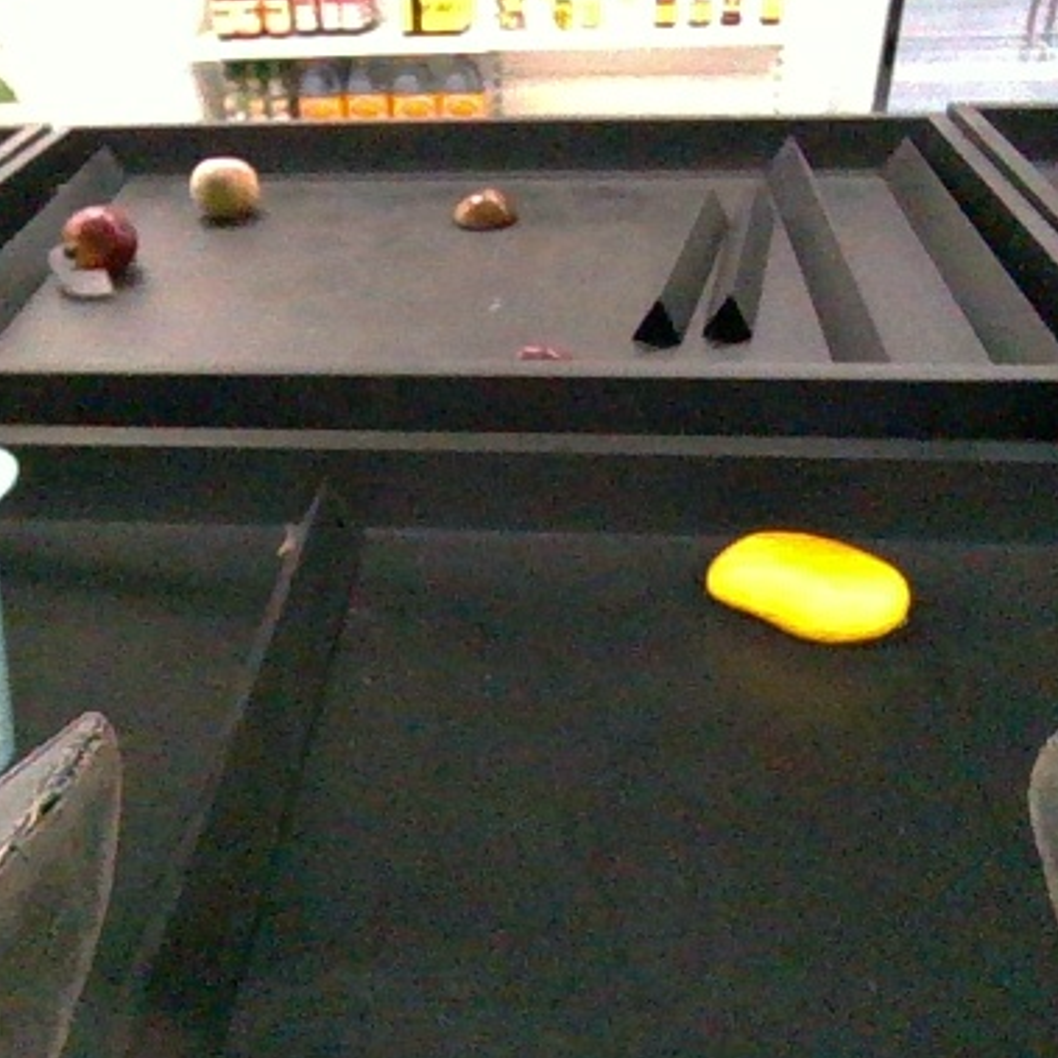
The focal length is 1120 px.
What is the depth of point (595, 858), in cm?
58.5
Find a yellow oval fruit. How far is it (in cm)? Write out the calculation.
Location: (822, 590)
Edge pixels: (719, 556), (904, 617)
Size in the image = √((904 − 719)² + (617 − 556)²) = 195 px
Real size ≈ 12.2 cm
Depth = focal length × real size ÷ size in the image = 1120 × 12.2 ÷ 195 = 70.1 cm
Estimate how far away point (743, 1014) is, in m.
0.511
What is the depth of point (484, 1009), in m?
0.520
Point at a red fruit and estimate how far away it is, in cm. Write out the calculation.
Location: (96, 235)
Edge pixels: (65, 241), (135, 241)
Size in the image = 135 − 65 = 70 px
Real size ≈ 7.6 cm
Depth = focal length × real size ÷ size in the image = 1120 × 7.6 ÷ 70 = 121.6 cm
